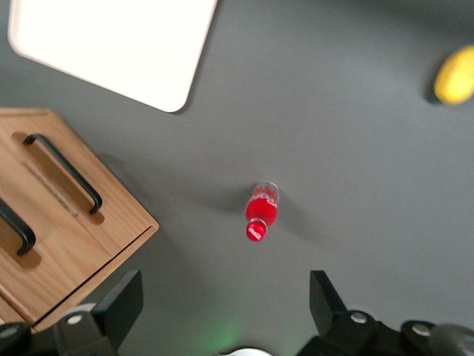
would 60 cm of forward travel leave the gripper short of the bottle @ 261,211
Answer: No
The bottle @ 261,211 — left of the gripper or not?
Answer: No
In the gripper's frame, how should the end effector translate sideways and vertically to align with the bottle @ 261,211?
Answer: 4.1 cm to the right / 3.7 cm down
